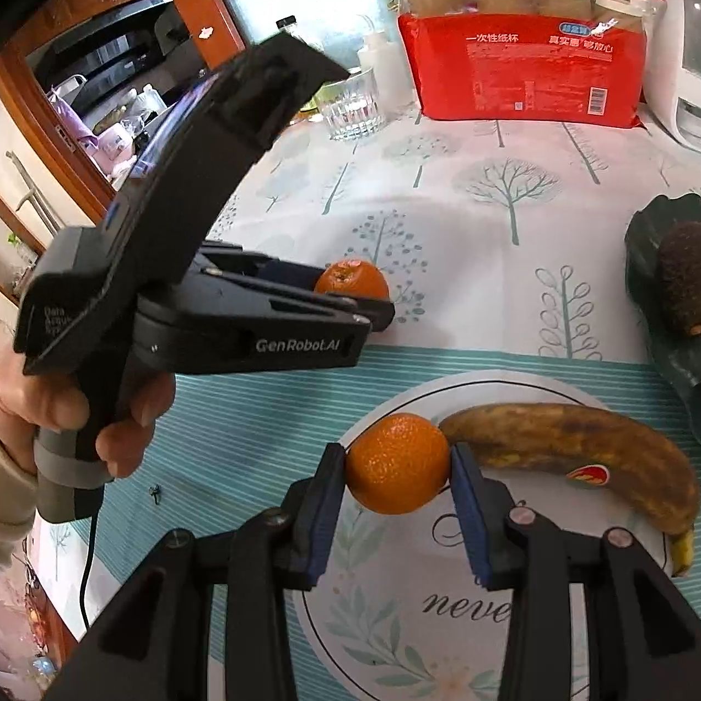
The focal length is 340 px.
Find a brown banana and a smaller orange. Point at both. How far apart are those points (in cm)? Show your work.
Brown banana: at (567, 442), depth: about 12.5 cm
Smaller orange: at (397, 463), depth: about 10.7 cm
Offset in the image plane: about 7.1 cm
Depth offset = 12.5 - 10.7 = 1.8 cm
Total distance = sqrt(offset in the image plane^2 + depth offset^2) = sqrt(7.1^2 + 1.8^2) = 7.3 cm
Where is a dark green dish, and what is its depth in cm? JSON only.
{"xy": [671, 364], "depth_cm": 13.5}
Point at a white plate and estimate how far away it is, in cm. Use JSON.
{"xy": [451, 641], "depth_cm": 12.0}
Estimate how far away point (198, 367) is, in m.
0.081
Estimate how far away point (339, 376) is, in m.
0.200
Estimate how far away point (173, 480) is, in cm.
19.3
